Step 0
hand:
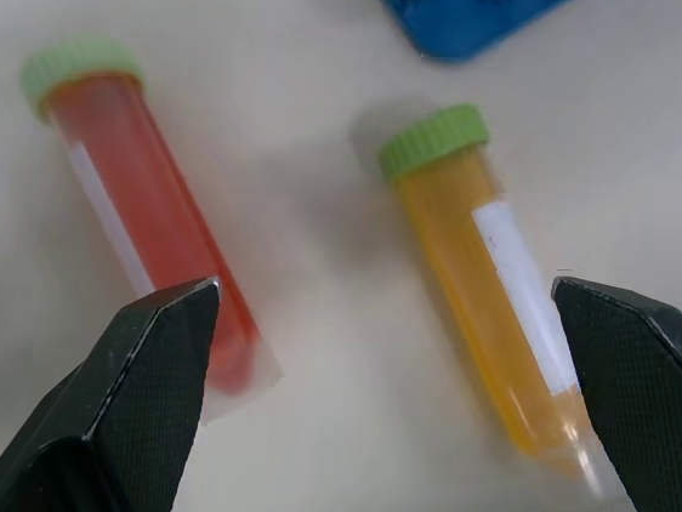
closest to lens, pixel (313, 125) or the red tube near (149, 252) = red tube near (149, 252)
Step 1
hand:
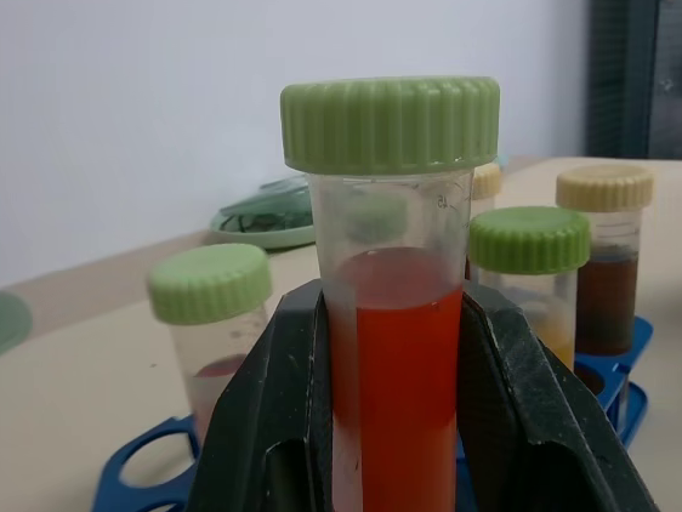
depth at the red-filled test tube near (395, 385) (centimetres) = 8
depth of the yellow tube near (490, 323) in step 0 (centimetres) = 14
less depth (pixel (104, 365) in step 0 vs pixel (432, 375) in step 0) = pixel (104, 365) in step 0
